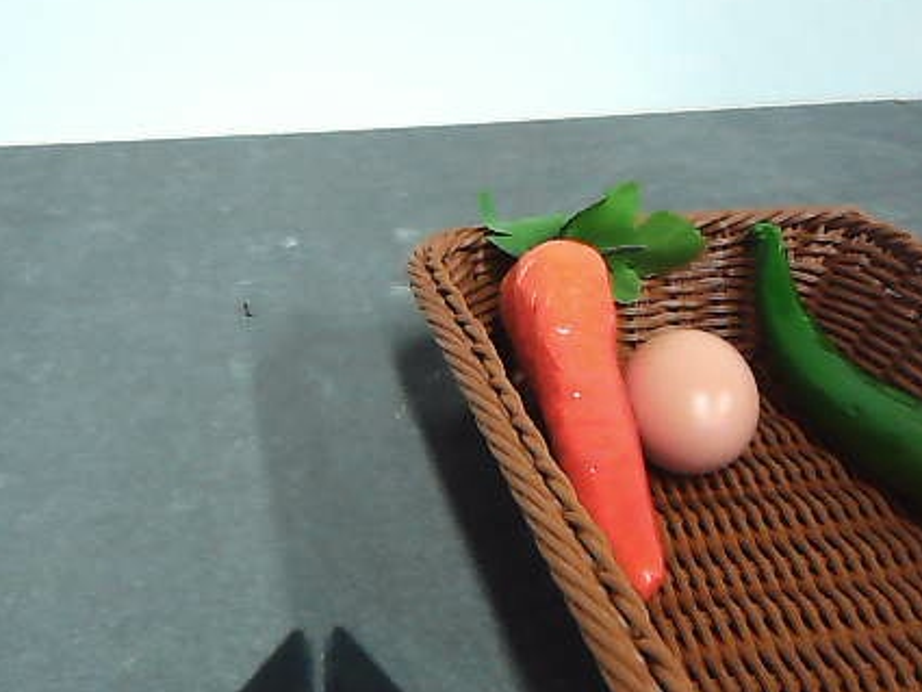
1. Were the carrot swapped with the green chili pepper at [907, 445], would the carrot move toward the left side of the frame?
no
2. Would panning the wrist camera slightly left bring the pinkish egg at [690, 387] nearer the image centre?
no
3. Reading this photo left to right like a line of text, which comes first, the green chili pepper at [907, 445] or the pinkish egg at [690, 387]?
the pinkish egg
